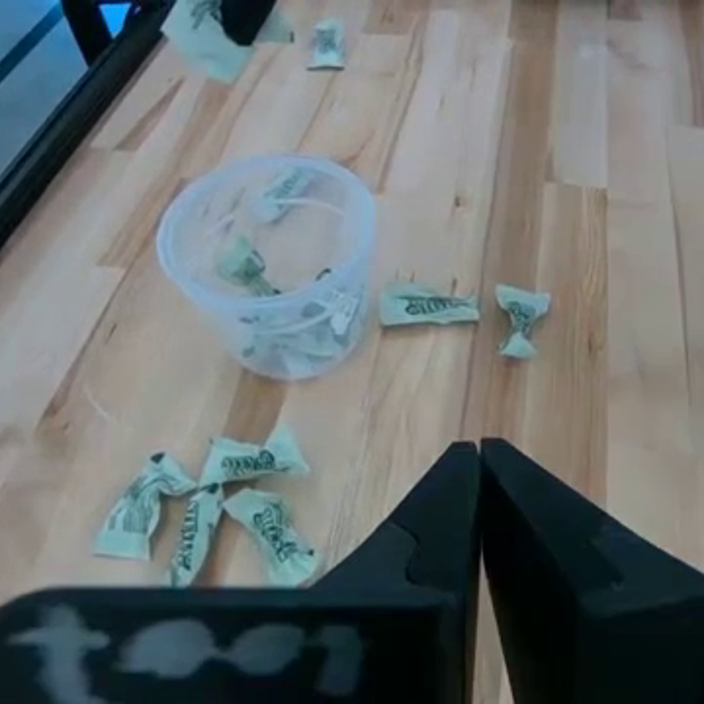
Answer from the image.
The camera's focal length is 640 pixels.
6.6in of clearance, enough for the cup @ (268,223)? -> Yep
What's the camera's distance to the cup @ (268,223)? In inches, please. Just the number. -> 14.2
